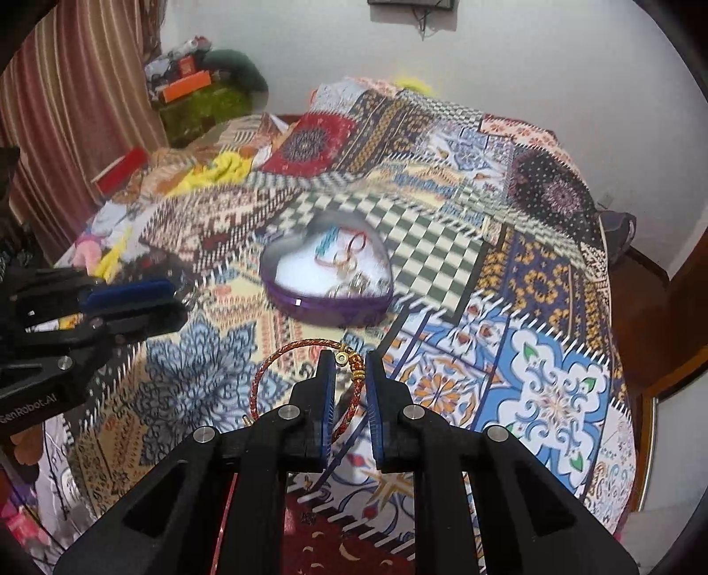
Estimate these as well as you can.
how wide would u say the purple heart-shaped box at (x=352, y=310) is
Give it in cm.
~9.7 centimetres
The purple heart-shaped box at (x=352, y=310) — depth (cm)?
~18.8 centimetres
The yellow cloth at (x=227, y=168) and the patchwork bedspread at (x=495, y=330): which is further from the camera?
the yellow cloth
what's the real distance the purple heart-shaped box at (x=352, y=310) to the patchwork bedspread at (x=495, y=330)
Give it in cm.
~12.0 centimetres
